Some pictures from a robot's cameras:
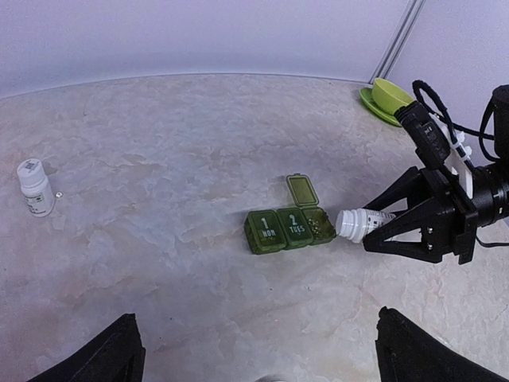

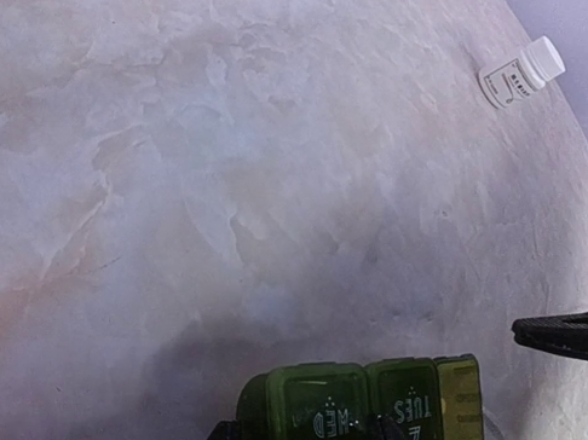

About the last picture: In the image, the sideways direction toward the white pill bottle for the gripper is right.
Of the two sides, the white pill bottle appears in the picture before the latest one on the left.
